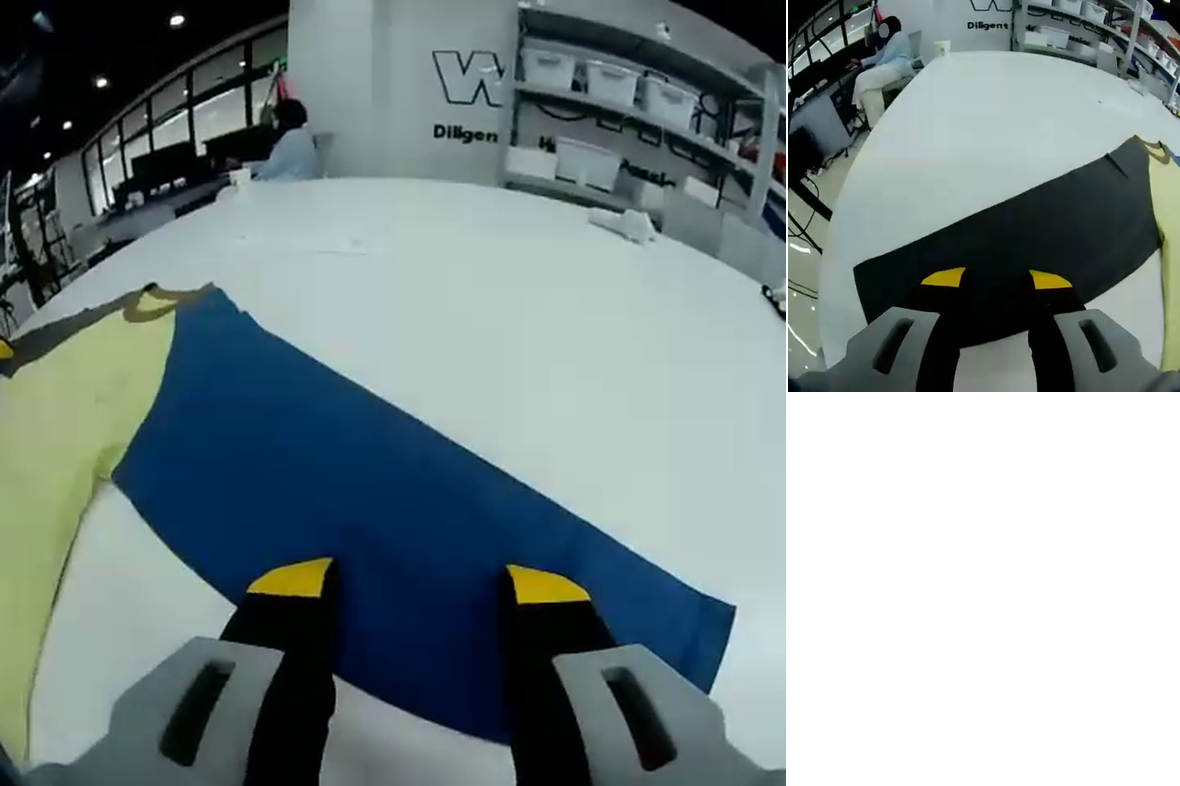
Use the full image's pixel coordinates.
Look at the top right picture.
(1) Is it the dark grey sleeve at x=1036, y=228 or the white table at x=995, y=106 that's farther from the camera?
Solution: The white table.
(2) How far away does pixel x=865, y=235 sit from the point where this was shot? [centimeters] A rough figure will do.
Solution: 15 cm.
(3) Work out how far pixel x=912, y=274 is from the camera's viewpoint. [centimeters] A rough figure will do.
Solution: 12 cm.
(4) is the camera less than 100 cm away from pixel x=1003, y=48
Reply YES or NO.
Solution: NO.
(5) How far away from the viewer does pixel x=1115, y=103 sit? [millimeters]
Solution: 338 mm.
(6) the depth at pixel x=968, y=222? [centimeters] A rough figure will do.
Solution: 15 cm.
